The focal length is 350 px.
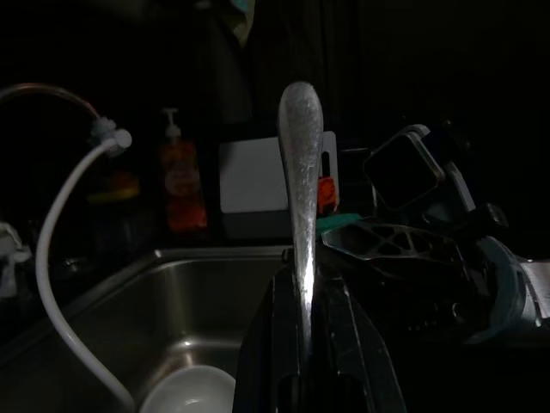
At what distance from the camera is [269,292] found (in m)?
0.091

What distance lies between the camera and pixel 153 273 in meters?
0.640

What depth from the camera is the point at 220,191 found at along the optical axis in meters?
0.888

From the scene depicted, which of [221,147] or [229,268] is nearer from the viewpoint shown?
[229,268]

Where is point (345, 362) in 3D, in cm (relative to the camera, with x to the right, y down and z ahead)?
(1.3, 3.1, 6.8)

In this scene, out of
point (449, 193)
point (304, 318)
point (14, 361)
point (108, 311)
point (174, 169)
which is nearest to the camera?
point (304, 318)

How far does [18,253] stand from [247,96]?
0.589 m

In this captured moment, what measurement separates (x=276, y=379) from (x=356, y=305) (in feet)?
0.093

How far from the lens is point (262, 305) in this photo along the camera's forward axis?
88 mm

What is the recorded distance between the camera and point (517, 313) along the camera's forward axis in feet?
0.566

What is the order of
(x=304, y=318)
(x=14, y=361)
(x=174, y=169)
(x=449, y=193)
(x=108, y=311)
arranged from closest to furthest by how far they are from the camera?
1. (x=304, y=318)
2. (x=449, y=193)
3. (x=14, y=361)
4. (x=108, y=311)
5. (x=174, y=169)

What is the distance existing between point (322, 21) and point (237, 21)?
28.3 centimetres

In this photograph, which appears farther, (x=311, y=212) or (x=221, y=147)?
(x=221, y=147)

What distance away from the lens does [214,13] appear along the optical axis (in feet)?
1.936

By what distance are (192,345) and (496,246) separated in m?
0.607

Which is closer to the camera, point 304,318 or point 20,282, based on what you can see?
point 304,318

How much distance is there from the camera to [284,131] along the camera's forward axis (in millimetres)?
119

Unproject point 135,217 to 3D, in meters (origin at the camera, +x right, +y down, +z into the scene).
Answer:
(-0.284, 0.031, 0.697)

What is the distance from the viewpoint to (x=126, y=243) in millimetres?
677

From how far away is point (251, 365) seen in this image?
0.231 feet

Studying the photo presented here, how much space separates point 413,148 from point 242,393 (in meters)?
0.205

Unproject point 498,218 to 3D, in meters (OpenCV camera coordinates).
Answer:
(0.119, 0.009, 0.188)
